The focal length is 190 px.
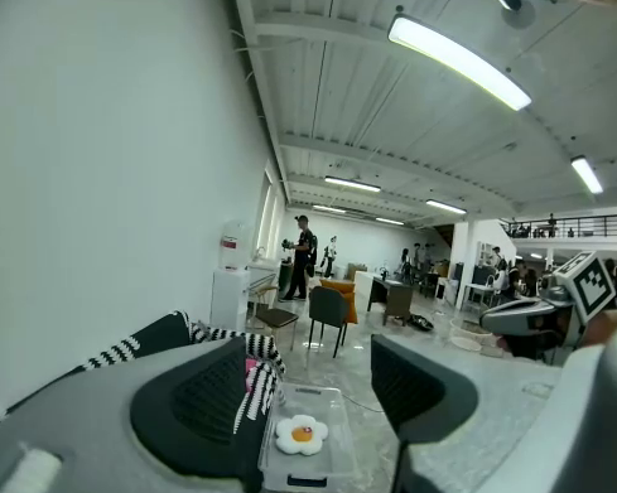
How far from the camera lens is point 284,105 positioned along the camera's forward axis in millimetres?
2245

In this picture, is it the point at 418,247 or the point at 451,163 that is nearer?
the point at 451,163

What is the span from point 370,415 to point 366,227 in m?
4.371

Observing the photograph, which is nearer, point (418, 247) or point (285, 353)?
point (285, 353)

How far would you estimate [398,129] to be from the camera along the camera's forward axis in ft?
7.536

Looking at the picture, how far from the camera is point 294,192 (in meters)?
5.094

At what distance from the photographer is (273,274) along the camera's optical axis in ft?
10.444

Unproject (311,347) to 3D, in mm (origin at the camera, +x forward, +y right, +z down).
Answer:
(2325, 24, 1316)

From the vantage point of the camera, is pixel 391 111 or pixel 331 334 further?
pixel 331 334

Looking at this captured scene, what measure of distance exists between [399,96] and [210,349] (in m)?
2.570

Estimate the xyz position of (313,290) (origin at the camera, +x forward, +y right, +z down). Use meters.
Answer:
(2.099, 0.054, 0.493)

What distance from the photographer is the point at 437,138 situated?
7.253ft

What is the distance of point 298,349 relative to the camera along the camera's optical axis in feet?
7.251

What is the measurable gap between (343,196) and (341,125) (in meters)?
2.373

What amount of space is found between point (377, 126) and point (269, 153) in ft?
6.840

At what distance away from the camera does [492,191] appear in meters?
3.201

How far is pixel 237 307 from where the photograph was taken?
1.815m
